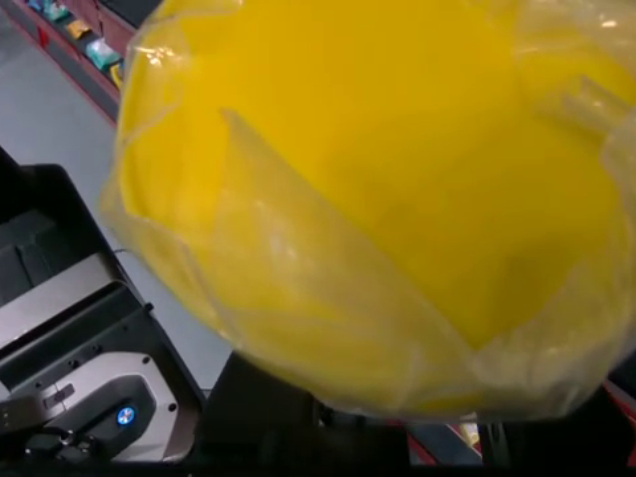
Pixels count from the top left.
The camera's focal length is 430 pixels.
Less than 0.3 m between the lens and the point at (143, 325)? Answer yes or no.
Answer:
No
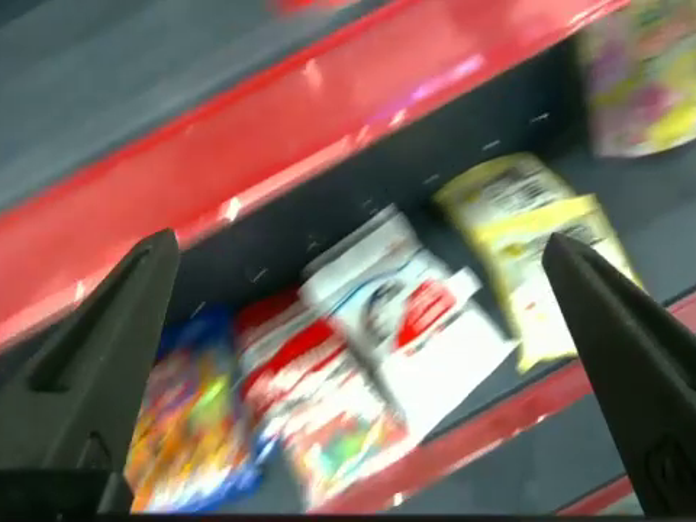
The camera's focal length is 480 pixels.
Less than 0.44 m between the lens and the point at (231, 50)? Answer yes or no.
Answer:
Yes
